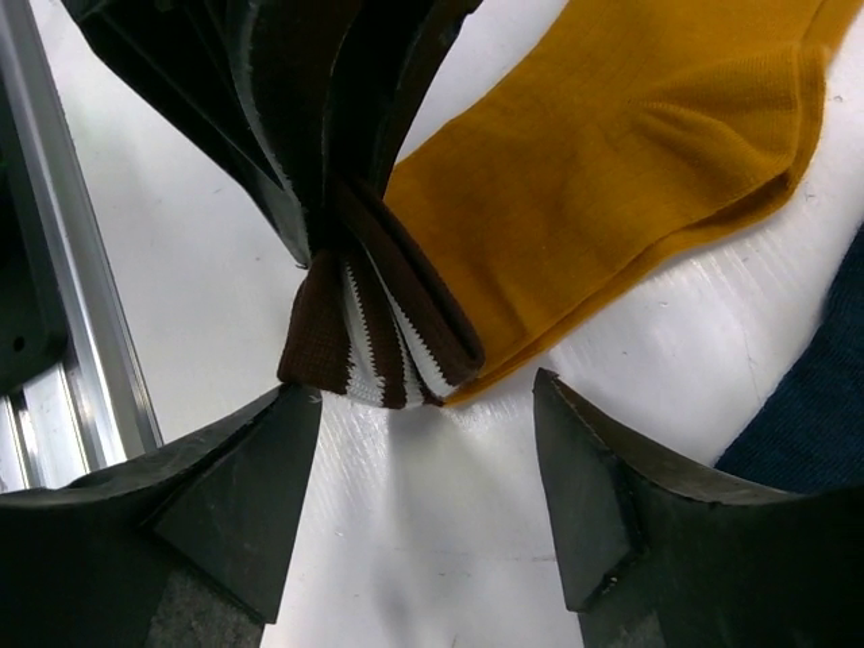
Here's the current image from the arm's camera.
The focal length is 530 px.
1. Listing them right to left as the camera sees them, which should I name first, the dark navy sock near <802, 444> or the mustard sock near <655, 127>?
the dark navy sock
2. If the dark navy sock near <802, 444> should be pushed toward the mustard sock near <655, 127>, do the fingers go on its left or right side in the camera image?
right
